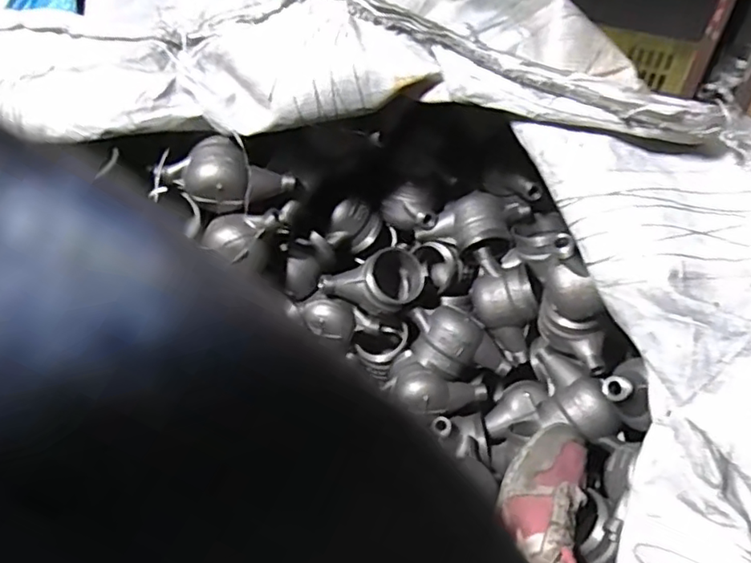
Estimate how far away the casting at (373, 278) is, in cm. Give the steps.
Endpoints: (327, 294), (412, 253)
True size ≈ 12.9 cm
Size in the image = √((412 - 327)² + (294 - 253)²) = 94 px
Focal length ≈ 590 px
Depth = focal length · true size / size in the image = 590 · 12.9 / 94 = 81.0 cm
